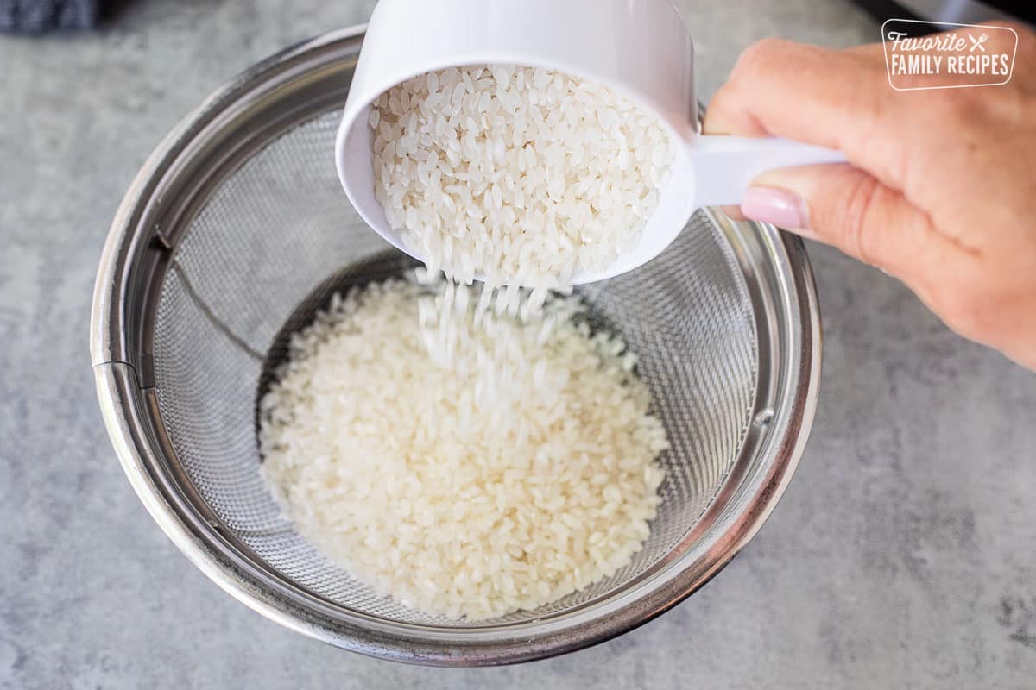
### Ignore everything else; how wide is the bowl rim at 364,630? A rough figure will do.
179mm

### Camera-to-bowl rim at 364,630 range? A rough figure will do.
273mm

